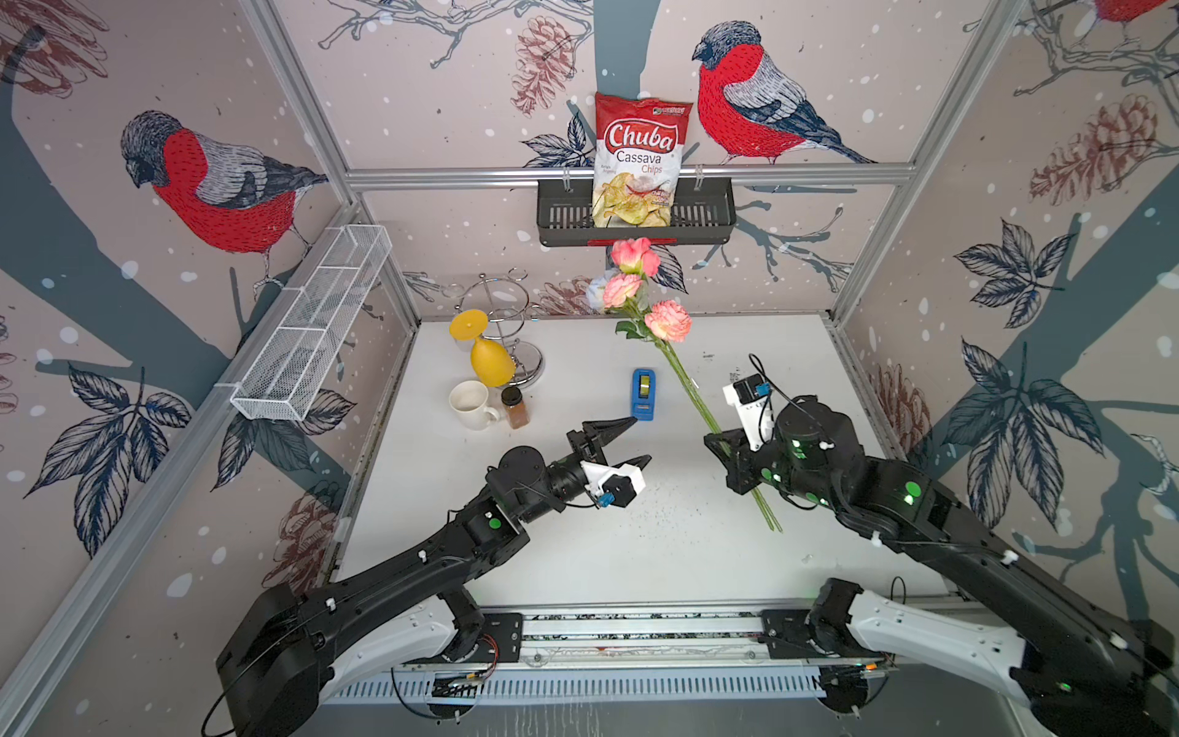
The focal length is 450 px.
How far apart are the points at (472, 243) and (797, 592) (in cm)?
101.9
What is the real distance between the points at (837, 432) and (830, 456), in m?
0.030
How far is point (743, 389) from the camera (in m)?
0.570
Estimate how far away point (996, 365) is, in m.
0.761
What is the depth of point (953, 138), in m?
0.870
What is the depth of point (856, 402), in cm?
105.9
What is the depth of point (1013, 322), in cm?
72.4
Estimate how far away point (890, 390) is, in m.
1.061
